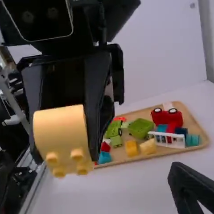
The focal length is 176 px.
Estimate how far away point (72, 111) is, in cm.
10.7
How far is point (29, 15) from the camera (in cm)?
12.5
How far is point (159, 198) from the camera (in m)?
0.385
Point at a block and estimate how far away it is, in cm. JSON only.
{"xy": [63, 136], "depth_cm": 10.5}
